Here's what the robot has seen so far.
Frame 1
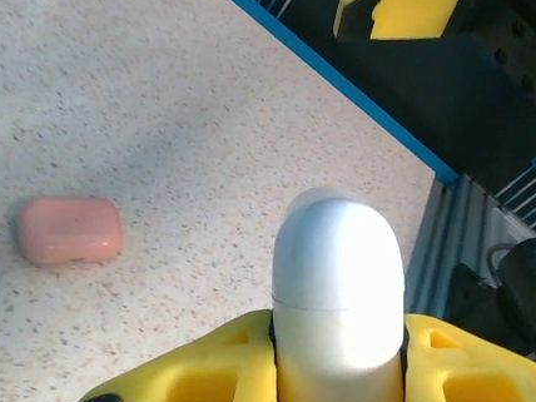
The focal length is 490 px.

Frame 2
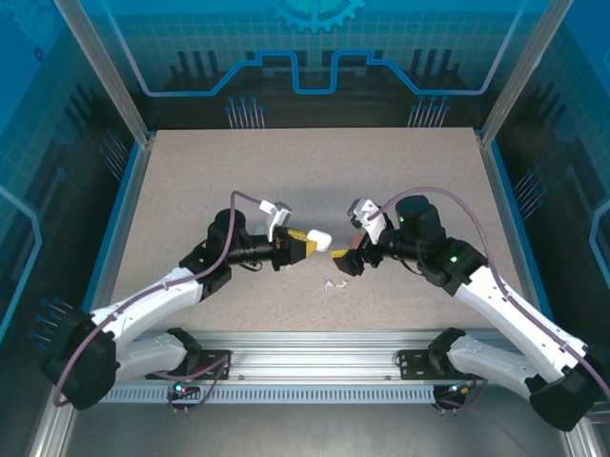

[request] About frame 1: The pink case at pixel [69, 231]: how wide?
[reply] 4 centimetres
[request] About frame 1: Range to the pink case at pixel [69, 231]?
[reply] 30 centimetres
